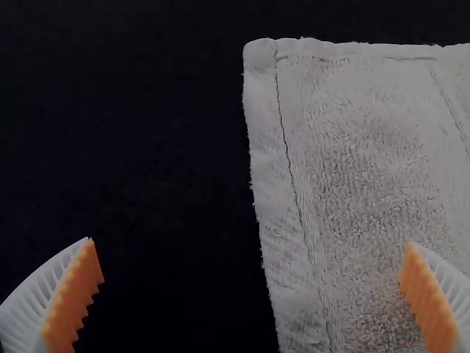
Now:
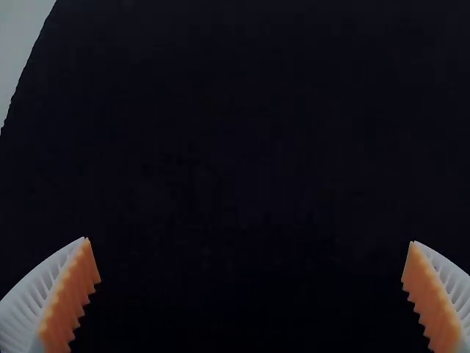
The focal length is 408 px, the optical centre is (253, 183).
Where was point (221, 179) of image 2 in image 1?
[149, 257]
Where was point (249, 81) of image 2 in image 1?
[215, 40]
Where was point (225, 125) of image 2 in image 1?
[164, 134]
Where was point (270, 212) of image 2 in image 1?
[241, 331]
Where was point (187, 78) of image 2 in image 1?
[115, 46]
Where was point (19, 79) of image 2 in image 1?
out of view
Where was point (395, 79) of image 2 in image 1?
[460, 30]
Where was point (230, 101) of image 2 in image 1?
[178, 82]
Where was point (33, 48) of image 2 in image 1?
out of view
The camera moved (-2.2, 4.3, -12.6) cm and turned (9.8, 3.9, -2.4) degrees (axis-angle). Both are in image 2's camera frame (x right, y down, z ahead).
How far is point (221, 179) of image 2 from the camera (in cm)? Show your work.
Same point in image 1: (149, 257)
Lens distortion: small
Corrected for the turn = (149, 257) rotated by (-9.8, -3.9, 2.4) degrees = (108, 329)
Disparity in y = 329 - 179 = 150 px
Pixels from centre = 329 - 183 = 146 px
Depth = (focal length * move down - pixels from centre * move ahead) / disparity = (408 * 4.3 - 146 * (-12.6)) / 150 = (1754.4 - (-1839.6)) / 150 = 3594 / 150 = 24.0 cm
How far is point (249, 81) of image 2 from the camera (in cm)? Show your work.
Same point in image 1: (215, 40)
Lens distortion: too large to triangulate
Depth by eye ≈ 29.5 cm
